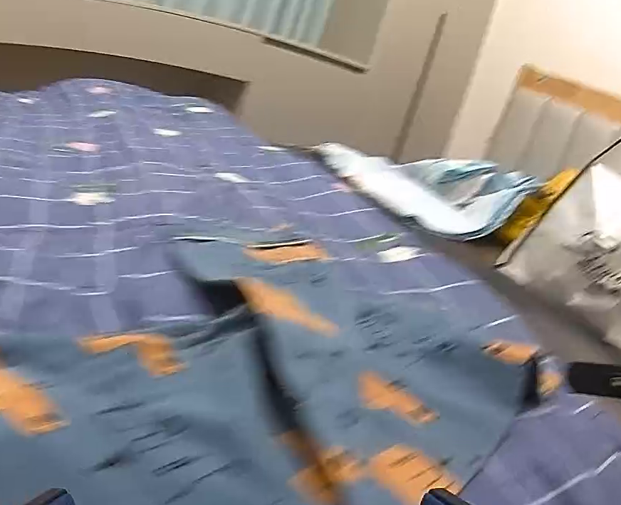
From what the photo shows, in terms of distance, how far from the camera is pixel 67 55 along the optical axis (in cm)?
165.0

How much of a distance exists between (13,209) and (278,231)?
26.9 cm

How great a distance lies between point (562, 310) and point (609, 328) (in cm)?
9.1

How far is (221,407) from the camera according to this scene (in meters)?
0.252

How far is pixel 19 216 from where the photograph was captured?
1.431ft

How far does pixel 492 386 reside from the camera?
1.082ft

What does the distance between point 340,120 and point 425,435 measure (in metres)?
1.956

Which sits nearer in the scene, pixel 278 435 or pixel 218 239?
pixel 278 435

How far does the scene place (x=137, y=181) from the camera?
1.949 feet

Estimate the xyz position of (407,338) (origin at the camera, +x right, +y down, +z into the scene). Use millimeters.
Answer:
(77, 65, 409)

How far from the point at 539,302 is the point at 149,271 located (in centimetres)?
69.2

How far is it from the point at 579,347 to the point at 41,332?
699mm

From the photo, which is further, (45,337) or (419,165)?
(419,165)

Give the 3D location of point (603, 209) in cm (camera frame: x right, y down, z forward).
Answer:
(50.0, -9.6, 81.5)

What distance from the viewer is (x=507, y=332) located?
49.4 cm

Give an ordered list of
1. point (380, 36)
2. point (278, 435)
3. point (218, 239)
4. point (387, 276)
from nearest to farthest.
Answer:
point (278, 435) < point (218, 239) < point (387, 276) < point (380, 36)

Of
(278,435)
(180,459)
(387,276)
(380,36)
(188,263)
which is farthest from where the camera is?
(380,36)

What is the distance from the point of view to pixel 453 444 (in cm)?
28.6

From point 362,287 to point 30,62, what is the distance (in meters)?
1.667

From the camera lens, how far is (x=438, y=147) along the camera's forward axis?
2.405 m

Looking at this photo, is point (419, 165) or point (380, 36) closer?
point (419, 165)

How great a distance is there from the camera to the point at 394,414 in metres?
0.300

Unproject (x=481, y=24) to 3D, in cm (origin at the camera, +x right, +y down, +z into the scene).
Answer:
(79.9, -108.2, 222.7)
